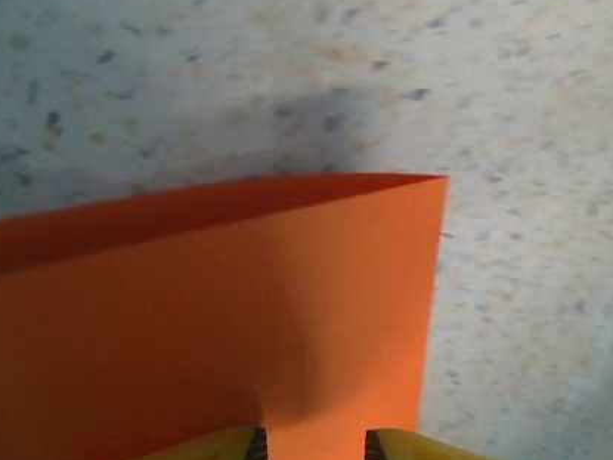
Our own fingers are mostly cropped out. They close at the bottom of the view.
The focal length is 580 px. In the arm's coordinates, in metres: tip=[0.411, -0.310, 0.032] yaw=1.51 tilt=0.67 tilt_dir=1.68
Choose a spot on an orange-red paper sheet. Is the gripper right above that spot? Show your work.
Orange-red paper sheet: pixel (24, 354)
Spot straight below the gripper: (293, 432)
Error right in the picture ~ -0.037 m
Error up in the picture ~ 0.029 m
Picture right, in the arm's axes = (cos(yaw), sin(yaw)) = (cos(1.51), sin(1.51)) = (0.061, 0.998)
Picture up, in the arm's axes = (-sin(yaw), cos(yaw)) = (-0.998, 0.061)
Move = error right * picture right + error up * picture up = -0.037 * (0.061, 0.998) + 0.029 * (-0.998, 0.061) = (-0.031, -0.035) m
Goal = tip + move = (0.411, -0.310) + (-0.031, -0.035) = (0.380, -0.345) m
Length of the move = sqrt((-0.031)**2 + (-0.035)**2) = 0.047 m
Lined up (within 0.02 m)? 0.047 >= 0.02, so no
